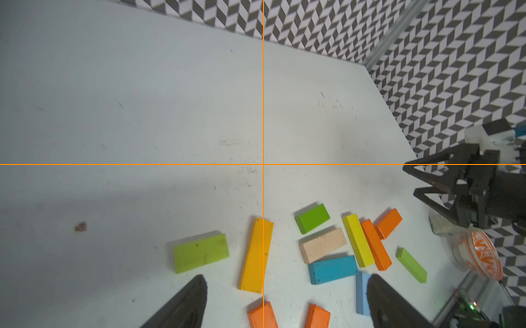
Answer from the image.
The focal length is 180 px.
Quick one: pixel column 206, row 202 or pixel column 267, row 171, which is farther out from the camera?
pixel column 267, row 171
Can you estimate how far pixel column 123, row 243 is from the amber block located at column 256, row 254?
15.8cm
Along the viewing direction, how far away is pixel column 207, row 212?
26.2cm
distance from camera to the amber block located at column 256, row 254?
25.5cm
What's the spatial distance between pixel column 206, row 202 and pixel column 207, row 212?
1.3cm
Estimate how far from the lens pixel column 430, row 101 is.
61.4cm
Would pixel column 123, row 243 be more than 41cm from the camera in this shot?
no
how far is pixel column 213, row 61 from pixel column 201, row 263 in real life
37.1cm
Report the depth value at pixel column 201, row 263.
22.3cm
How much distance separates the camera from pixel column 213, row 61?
39.2cm
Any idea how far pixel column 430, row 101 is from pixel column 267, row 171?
63.9cm
